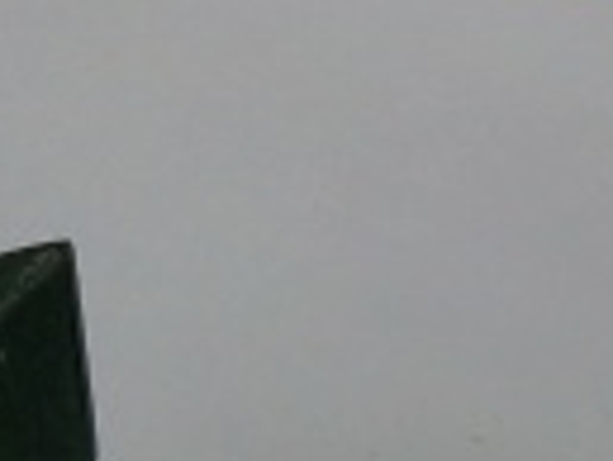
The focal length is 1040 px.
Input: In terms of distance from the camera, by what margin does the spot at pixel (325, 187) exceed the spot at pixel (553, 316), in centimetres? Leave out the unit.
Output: 3.7
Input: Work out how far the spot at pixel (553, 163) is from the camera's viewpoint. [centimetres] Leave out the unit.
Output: 29.5
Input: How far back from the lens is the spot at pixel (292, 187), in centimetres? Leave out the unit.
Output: 27.4
